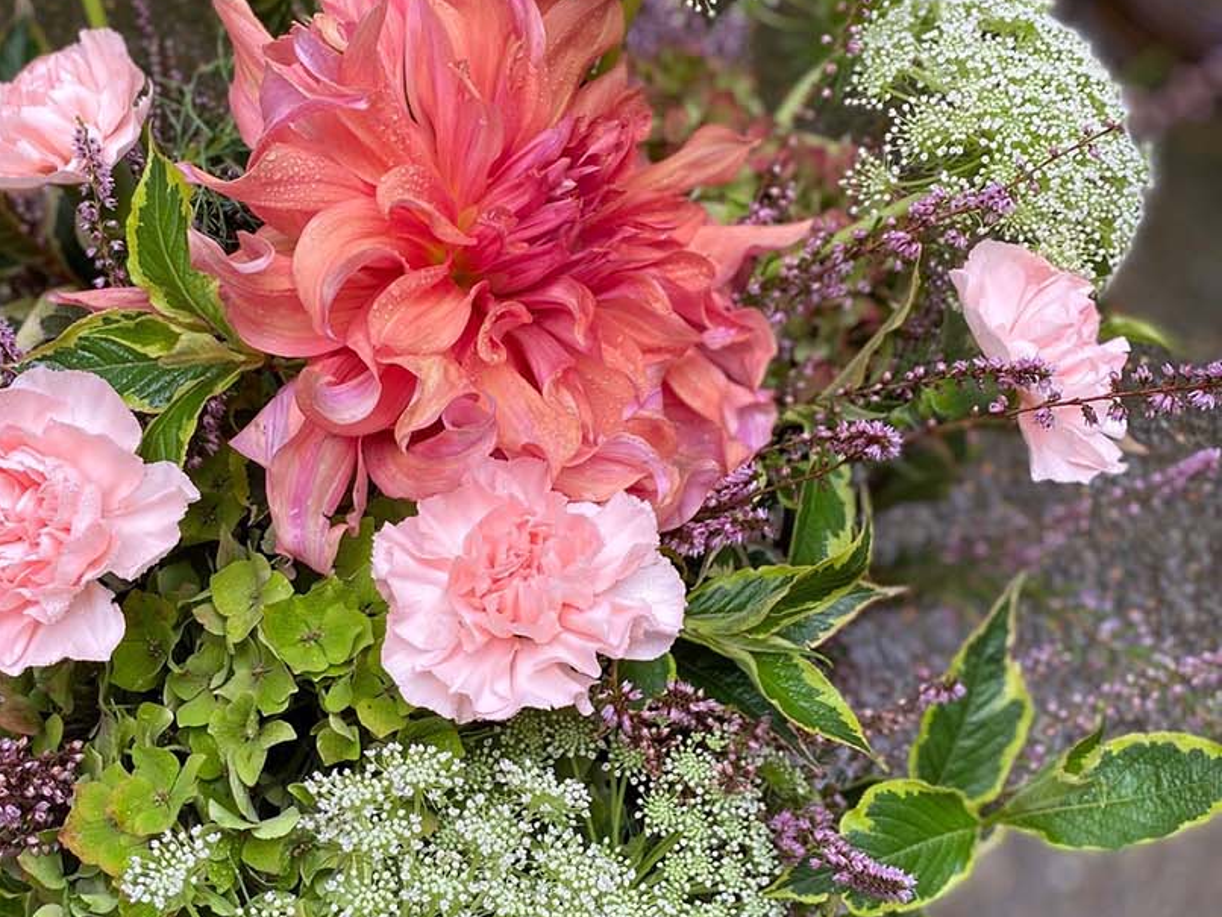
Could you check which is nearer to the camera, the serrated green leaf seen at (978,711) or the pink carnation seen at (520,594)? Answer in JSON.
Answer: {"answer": "pink carnation"}
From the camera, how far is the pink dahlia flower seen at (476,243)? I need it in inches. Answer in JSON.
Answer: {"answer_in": 24.1}
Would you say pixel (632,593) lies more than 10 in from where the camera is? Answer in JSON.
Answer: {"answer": true}
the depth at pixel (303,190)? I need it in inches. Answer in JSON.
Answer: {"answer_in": 23.9}
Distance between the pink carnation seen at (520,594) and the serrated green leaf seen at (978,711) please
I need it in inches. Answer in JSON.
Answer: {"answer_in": 6.1}
